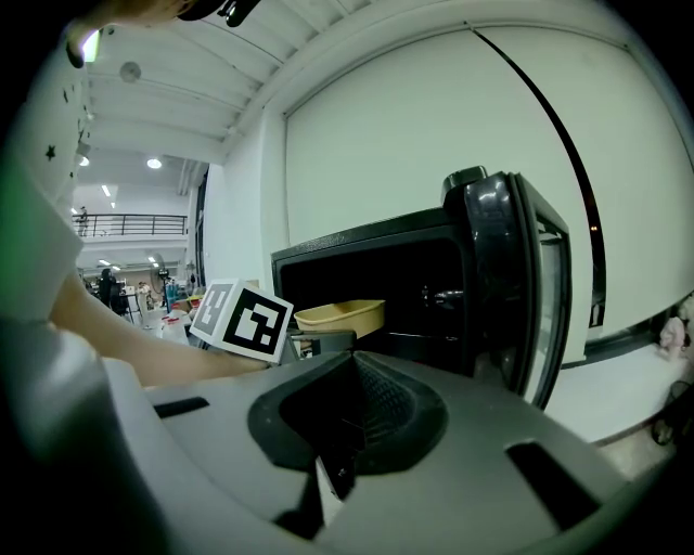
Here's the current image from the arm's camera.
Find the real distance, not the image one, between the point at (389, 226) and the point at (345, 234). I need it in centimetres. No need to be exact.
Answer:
6 cm.
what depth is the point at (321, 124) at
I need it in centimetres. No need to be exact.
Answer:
95 cm.
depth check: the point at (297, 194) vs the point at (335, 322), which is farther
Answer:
The point at (297, 194).
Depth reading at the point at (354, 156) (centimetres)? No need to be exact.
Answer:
83 cm.
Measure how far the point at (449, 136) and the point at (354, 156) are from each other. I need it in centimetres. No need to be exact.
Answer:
52 cm.
